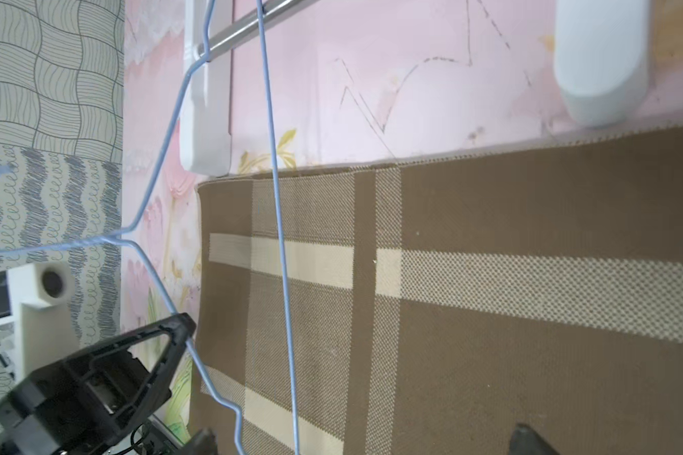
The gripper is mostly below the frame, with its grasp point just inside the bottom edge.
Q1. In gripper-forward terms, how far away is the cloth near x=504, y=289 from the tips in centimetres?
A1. 10.4 cm or so.

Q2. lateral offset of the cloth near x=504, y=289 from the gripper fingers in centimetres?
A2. 8.1 cm right to line up with the cloth near x=504, y=289.

